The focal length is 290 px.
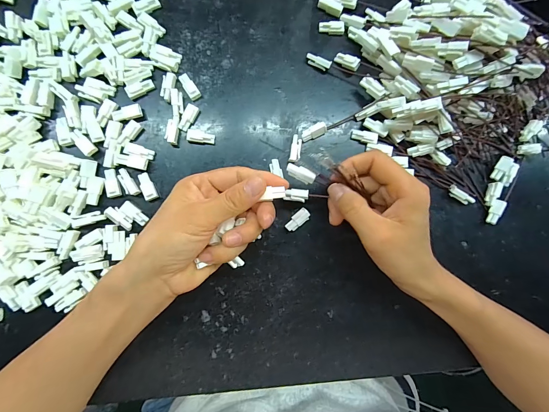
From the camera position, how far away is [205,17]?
286 millimetres

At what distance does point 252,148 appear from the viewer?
284 millimetres

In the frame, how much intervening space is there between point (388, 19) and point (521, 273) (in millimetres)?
292

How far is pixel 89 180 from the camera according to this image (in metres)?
0.27

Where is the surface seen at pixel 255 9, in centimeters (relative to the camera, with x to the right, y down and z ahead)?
(-1.9, -19.7, 29.0)

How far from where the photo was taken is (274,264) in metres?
0.28

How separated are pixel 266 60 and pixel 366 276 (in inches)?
9.16

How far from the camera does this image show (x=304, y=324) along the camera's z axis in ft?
0.91

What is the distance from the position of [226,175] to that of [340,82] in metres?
0.16

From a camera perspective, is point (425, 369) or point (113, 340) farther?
point (425, 369)

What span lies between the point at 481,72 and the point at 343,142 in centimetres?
12.8

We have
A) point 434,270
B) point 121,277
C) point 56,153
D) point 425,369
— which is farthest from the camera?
point 425,369

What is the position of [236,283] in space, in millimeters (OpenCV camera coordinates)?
(-35, 71, 277)

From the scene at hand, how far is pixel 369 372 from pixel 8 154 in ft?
1.24

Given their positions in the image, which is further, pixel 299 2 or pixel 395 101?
pixel 299 2

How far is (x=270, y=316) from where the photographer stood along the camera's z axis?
277mm

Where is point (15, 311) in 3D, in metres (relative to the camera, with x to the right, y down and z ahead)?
(-0.218, 0.089, 0.261)

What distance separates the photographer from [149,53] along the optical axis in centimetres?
27.3

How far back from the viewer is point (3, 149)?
0.26 metres

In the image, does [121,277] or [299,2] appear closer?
[121,277]

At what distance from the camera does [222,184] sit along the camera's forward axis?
9.29 inches

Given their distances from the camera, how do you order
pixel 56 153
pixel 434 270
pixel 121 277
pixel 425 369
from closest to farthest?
pixel 121 277, pixel 434 270, pixel 56 153, pixel 425 369

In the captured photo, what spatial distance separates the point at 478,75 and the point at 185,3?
0.918 ft
